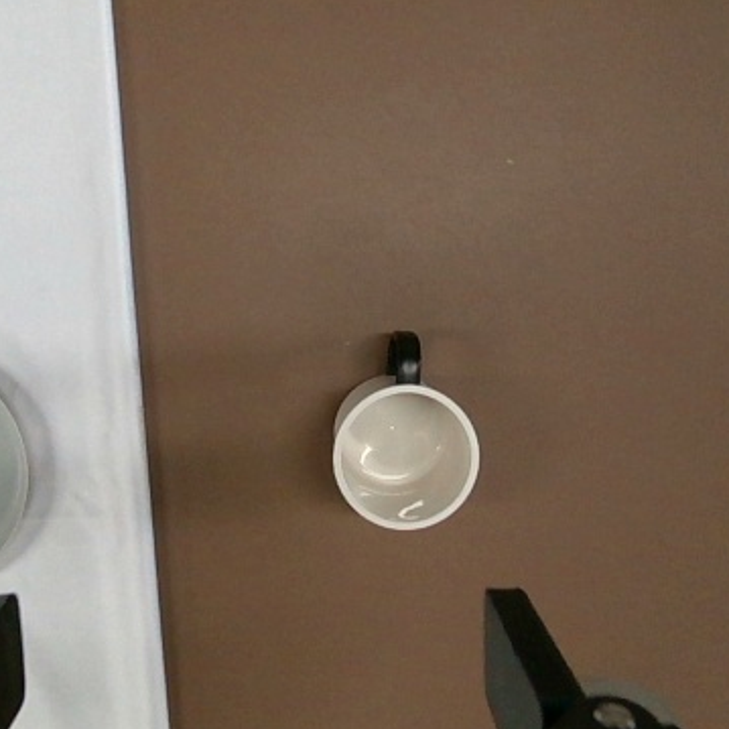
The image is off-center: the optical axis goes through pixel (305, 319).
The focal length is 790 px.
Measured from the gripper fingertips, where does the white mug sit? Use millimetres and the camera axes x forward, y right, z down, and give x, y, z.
(422, 86, 40)
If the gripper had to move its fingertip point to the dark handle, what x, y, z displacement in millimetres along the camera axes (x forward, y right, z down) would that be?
(379, 81, -37)
